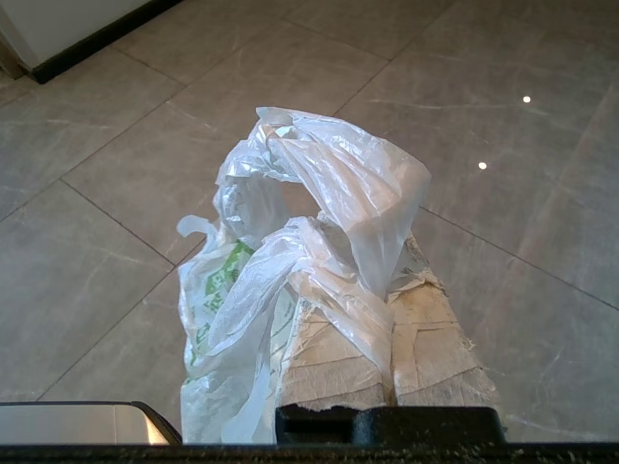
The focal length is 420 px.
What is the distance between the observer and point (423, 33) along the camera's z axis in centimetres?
125.2

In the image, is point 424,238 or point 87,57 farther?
point 87,57

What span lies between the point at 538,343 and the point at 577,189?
392 millimetres

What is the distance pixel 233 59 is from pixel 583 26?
42.08 inches

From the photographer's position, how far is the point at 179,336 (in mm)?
757

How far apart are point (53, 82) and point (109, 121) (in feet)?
0.91

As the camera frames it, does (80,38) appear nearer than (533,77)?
No

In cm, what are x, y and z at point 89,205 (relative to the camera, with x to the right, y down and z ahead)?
(-49.2, -5.8, 94.8)

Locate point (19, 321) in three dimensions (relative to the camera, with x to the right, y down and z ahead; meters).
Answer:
(-0.543, 0.169, 0.796)

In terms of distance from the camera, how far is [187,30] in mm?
1335

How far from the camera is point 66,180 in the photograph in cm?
99.4

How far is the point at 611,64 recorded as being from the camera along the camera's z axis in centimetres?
112.4

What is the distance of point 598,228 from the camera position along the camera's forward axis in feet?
2.72

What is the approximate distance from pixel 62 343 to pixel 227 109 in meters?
0.67

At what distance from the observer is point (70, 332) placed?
77.6cm

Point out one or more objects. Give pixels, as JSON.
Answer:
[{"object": "trash bag", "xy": [312, 213]}]

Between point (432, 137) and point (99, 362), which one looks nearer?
point (99, 362)

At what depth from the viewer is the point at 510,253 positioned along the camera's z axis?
2.650ft
